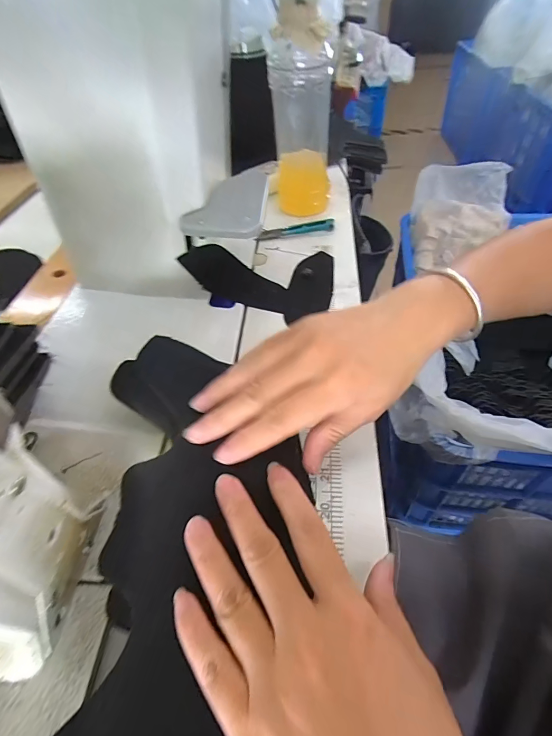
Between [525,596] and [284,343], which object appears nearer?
[284,343]

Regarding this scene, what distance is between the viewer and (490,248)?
0.920 ft

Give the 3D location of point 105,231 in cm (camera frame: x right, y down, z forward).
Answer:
(-15.2, -12.3, 32.4)

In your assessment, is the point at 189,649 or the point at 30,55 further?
the point at 30,55

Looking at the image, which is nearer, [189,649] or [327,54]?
[189,649]

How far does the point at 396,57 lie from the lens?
2146mm

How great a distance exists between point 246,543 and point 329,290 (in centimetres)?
27.5

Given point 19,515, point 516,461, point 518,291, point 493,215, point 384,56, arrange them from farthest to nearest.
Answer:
point 384,56 > point 493,215 > point 516,461 > point 518,291 > point 19,515

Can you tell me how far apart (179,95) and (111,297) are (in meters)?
0.198

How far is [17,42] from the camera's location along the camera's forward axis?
8.46 inches

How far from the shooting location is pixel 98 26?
207 mm

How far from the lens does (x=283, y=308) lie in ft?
1.235

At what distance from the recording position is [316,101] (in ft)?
1.301

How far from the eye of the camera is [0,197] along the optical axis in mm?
556

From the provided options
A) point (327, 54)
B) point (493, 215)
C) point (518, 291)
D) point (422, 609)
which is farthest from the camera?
point (493, 215)

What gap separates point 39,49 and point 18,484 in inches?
9.99

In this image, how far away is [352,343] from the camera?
0.672 feet

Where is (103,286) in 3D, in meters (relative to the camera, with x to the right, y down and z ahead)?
(-0.175, -0.084, 0.373)

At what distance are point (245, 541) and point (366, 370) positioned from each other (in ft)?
0.347

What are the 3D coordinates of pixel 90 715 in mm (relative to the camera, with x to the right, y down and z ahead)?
(-75, 139, 159)

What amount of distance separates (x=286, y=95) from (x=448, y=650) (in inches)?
22.05

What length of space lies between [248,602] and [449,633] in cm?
24.4

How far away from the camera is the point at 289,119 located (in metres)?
0.430
